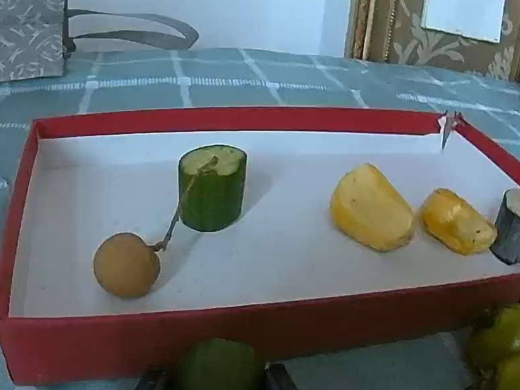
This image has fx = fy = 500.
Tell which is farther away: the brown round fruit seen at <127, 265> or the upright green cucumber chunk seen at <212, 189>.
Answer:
the upright green cucumber chunk
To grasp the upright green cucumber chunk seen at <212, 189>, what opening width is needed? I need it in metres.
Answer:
0.032 metres
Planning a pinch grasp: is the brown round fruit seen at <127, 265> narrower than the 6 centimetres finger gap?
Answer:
yep
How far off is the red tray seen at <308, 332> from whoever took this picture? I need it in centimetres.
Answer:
18.5 centimetres
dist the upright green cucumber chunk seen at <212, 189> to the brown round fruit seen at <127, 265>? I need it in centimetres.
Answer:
6.3 centimetres
